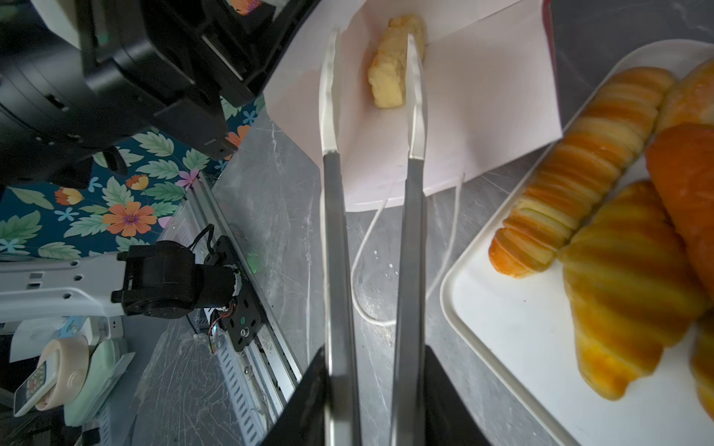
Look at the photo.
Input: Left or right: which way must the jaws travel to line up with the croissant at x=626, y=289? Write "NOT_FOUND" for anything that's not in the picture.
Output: Right.
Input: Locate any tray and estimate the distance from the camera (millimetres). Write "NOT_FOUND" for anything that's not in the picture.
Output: x=502, y=329, 234 mm
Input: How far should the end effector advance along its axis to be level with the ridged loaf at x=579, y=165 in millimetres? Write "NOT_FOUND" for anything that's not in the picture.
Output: 143 mm.
